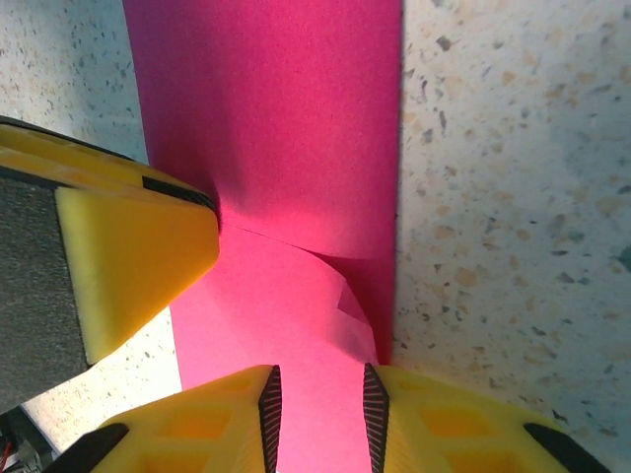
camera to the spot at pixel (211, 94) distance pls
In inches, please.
About 4.3 inches.
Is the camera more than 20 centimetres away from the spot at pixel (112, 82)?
No.
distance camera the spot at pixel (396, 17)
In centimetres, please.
About 7.4 centimetres.
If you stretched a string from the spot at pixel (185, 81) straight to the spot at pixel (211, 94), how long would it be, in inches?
About 0.5 inches.
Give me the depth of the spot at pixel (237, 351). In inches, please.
About 5.3 inches.
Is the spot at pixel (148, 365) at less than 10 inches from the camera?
Yes.
